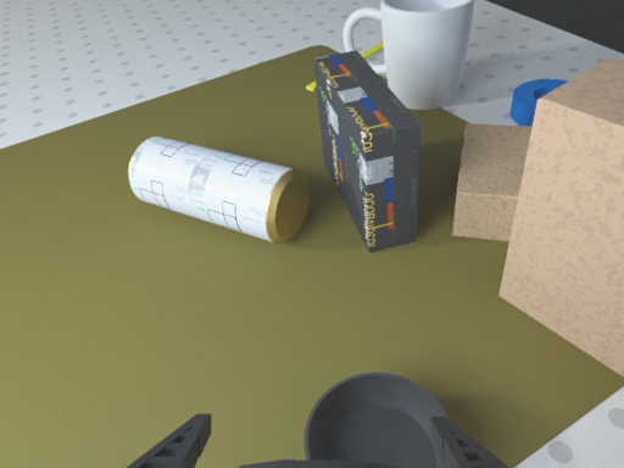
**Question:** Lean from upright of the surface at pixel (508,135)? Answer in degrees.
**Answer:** 90°.

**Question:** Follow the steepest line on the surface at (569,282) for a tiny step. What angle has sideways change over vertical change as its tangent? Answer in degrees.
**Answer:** 0°.

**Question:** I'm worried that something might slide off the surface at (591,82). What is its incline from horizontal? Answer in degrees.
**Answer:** 0°.

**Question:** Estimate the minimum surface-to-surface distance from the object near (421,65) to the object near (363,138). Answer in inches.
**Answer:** 3 inches.

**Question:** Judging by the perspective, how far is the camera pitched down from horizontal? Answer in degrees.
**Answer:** 41°.

